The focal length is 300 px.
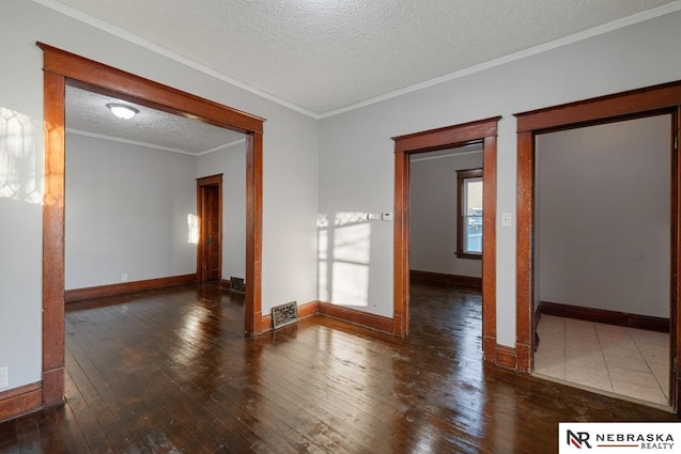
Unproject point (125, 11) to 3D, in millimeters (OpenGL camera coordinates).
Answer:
(-1630, 1637, -2257)

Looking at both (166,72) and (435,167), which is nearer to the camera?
(166,72)

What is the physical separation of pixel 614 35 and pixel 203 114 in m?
3.63

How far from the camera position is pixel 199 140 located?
5.68 meters

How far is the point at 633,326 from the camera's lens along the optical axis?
12.6 ft

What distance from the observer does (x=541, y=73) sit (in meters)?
2.66

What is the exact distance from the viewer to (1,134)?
6.42ft

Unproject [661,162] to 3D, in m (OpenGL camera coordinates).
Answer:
(4.02, 0.80, -3.74)

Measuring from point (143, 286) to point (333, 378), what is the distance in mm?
4982

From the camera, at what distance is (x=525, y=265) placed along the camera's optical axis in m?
2.72

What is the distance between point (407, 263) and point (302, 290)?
1.55 metres

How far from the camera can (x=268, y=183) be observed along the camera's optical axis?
372cm

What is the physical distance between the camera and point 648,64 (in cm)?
223

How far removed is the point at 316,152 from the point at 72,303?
4.69 meters

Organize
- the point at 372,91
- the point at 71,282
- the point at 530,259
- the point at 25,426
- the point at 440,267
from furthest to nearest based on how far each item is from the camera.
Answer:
1. the point at 440,267
2. the point at 71,282
3. the point at 372,91
4. the point at 530,259
5. the point at 25,426

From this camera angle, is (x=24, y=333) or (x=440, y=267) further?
(x=440, y=267)

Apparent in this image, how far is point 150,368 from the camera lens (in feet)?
8.84

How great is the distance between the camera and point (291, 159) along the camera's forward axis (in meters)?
4.02

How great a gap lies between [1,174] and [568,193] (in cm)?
609

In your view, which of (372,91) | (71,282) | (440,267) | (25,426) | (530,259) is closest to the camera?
(25,426)

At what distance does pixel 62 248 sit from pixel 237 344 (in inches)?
71.0

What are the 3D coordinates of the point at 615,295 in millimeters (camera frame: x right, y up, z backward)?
(3692, -921, -4010)

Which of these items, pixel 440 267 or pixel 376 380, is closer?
pixel 376 380
